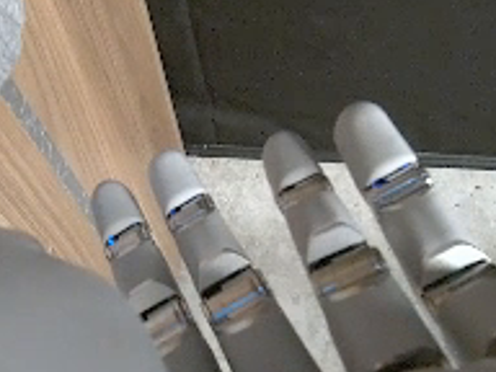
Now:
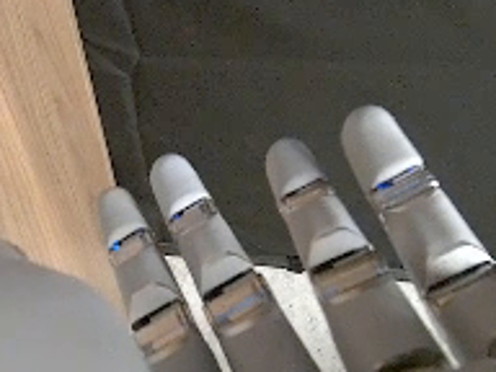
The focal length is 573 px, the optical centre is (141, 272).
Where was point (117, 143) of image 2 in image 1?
[166, 30]
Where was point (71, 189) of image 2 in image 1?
[119, 87]
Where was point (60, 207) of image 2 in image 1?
[109, 107]
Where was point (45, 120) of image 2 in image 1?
[88, 8]
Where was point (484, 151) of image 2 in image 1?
out of view
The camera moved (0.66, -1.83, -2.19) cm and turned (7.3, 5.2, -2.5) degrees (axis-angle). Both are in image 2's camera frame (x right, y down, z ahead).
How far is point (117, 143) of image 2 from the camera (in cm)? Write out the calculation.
In image 1: (166, 30)
Lens distortion: small, but non-square pixels can throw off triangulation
Estimated depth: about 72.6 cm
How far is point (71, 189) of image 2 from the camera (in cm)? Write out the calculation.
In image 1: (119, 87)
Lens distortion: small, but non-square pixels can throw off triangulation
Estimated depth: about 63.0 cm
